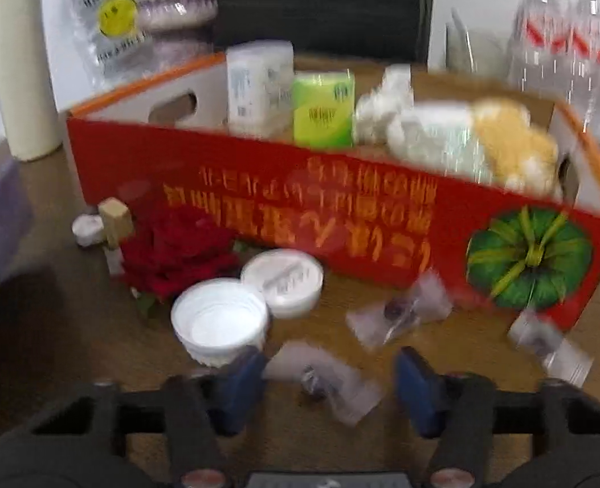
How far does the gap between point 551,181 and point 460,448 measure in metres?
0.26

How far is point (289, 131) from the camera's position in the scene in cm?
38.9

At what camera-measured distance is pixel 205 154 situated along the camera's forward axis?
8.15 inches

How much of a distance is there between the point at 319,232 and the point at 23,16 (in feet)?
1.18

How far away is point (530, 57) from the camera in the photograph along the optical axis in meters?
0.40

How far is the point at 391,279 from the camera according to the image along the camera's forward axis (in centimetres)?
20.6

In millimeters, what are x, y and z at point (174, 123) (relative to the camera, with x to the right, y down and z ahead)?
(-110, -105, 349)

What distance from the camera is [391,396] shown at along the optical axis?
0.16 m

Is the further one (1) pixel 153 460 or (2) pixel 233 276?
(2) pixel 233 276

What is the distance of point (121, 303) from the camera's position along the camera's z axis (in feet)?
0.67

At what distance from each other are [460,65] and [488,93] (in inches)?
6.16

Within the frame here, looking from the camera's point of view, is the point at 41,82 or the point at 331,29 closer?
the point at 41,82

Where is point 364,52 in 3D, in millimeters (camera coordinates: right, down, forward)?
(67, -208, 422)

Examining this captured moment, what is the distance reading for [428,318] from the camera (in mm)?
186

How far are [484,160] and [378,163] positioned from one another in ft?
0.37

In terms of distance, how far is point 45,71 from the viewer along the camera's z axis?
35.0cm

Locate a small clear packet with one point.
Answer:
[328, 383]

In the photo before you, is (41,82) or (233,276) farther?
(41,82)
